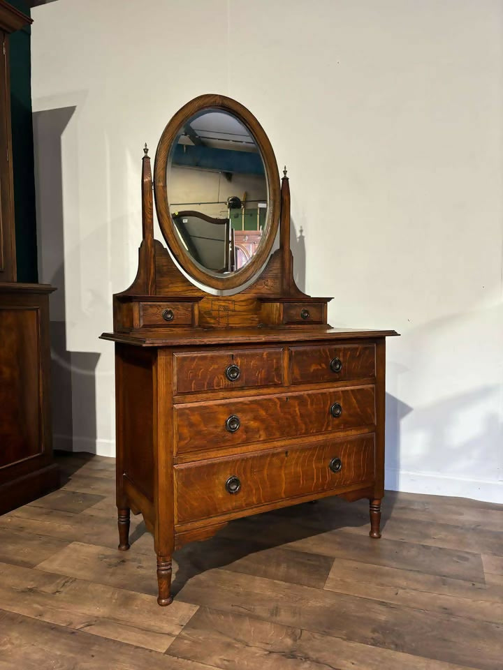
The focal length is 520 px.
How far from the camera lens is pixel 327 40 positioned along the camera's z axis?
2930mm

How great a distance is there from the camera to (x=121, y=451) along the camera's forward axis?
7.11ft

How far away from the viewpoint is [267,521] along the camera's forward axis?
2.50 m

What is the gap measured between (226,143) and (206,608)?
193 centimetres

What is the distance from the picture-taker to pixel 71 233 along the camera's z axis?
356 centimetres

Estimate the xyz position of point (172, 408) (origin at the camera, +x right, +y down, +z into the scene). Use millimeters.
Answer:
(-270, 251, 1769)

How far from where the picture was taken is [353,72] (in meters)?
2.90

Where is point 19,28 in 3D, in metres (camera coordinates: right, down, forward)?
(-1.21, -1.60, 2.71)

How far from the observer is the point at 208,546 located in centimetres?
224

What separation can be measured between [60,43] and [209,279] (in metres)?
2.33

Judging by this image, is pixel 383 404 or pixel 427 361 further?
pixel 427 361

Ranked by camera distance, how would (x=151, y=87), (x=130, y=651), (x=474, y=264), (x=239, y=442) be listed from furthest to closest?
(x=151, y=87), (x=474, y=264), (x=239, y=442), (x=130, y=651)

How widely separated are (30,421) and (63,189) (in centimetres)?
165

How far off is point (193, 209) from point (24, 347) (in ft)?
4.02

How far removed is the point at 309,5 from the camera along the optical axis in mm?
2943

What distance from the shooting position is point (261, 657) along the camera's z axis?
1535 mm

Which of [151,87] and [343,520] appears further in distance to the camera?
[151,87]

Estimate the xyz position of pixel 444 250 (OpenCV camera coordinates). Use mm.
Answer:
(1043, -458, 2807)

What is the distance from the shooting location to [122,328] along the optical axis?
2154 millimetres

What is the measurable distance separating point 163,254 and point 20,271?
1774 mm

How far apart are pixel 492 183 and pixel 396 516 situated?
1.77m

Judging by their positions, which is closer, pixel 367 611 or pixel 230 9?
pixel 367 611

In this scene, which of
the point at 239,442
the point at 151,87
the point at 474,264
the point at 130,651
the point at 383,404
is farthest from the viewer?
the point at 151,87
